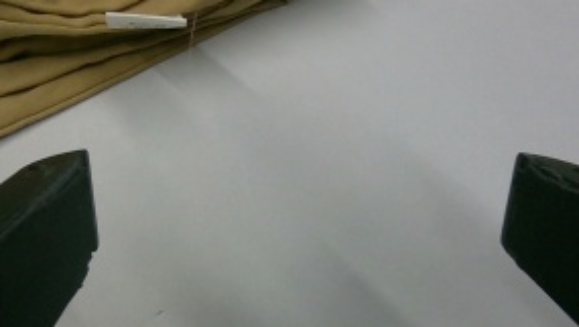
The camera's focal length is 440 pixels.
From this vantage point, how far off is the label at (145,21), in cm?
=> 15.5
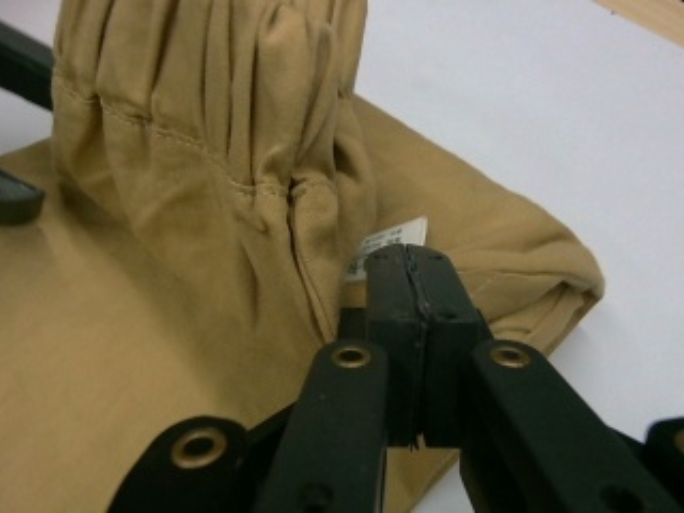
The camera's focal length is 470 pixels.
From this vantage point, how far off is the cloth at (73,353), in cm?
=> 14.7
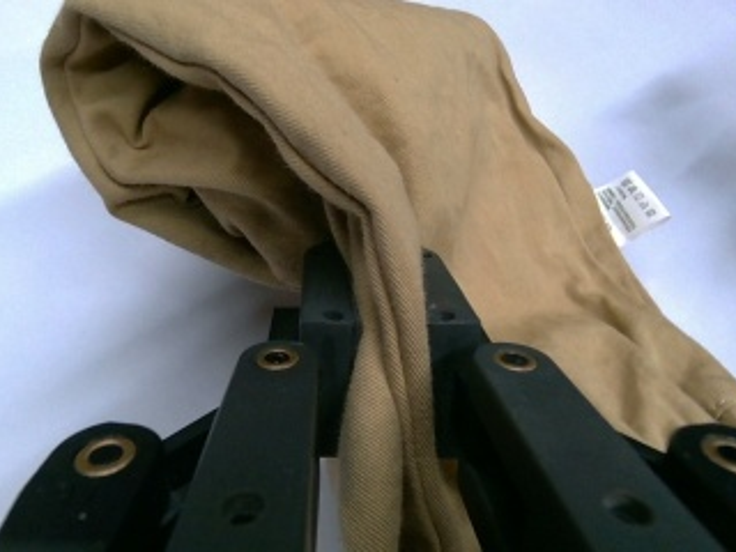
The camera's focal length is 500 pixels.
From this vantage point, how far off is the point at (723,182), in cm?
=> 26.4
